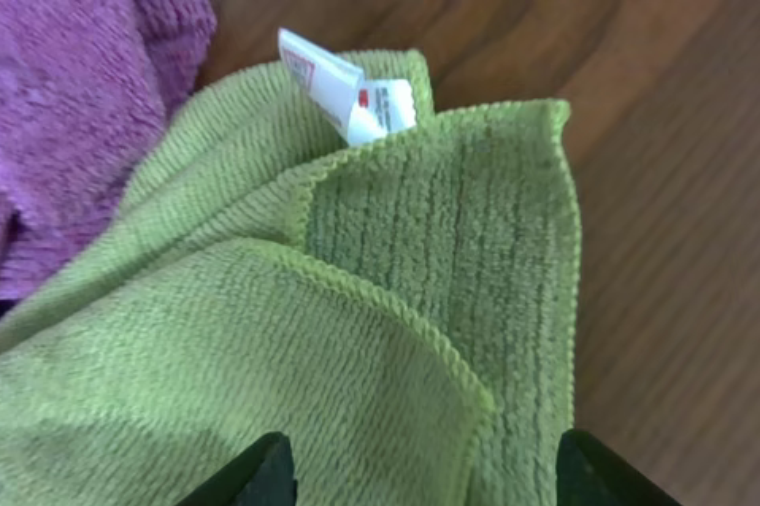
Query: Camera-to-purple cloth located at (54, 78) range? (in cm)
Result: 11.9 cm
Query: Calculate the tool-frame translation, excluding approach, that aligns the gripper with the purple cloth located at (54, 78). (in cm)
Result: left 8.5 cm / up 6.5 cm
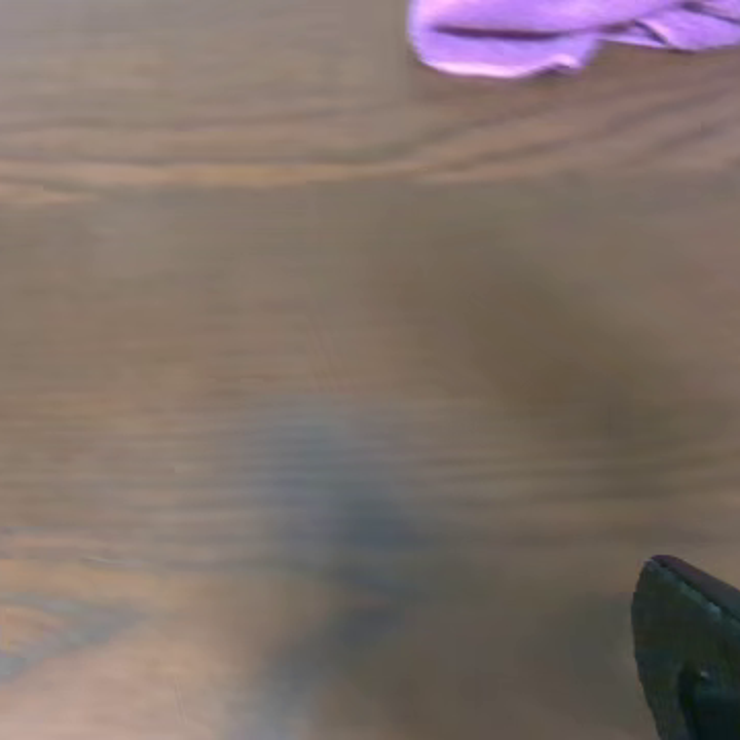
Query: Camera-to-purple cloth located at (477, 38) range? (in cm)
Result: 32.5 cm
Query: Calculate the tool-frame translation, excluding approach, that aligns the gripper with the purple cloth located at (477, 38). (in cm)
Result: right 8.5 cm / up 8.3 cm
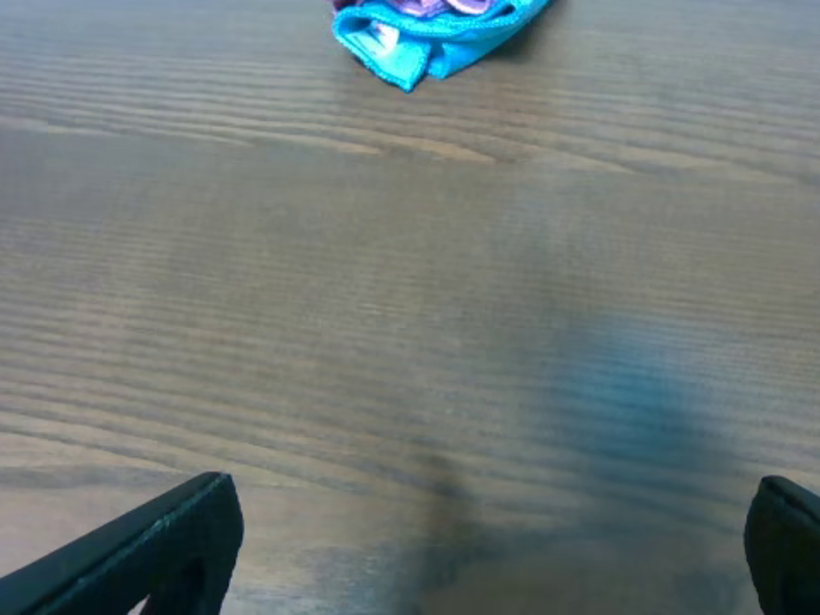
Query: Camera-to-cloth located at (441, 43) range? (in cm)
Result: 32.5 cm
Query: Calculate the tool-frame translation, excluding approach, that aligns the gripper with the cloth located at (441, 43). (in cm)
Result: left 2.8 cm / up 6.9 cm
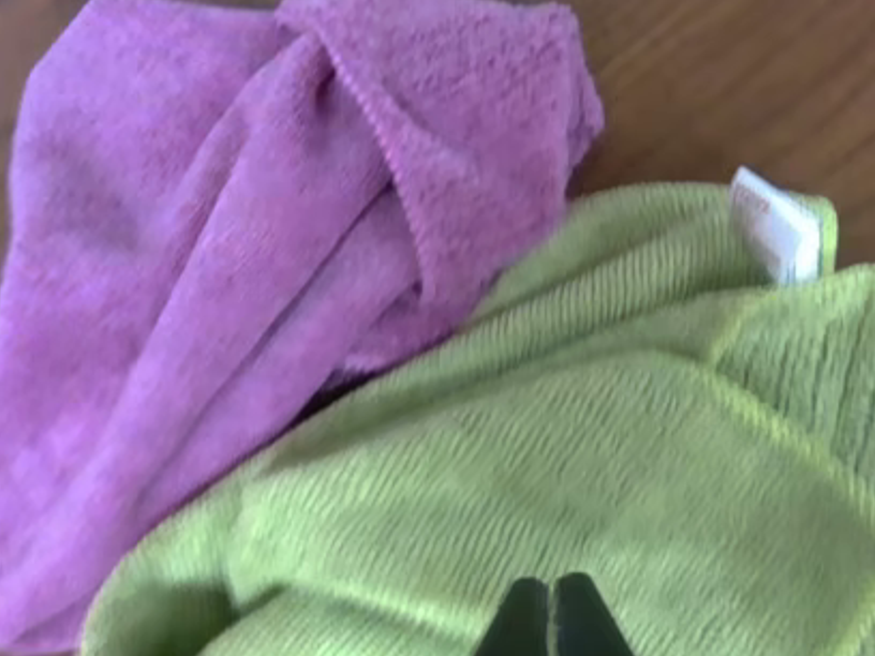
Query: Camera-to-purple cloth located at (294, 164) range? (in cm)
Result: 15.1 cm
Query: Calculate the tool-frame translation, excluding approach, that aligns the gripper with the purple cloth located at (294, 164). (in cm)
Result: left 5.4 cm / up 5.0 cm
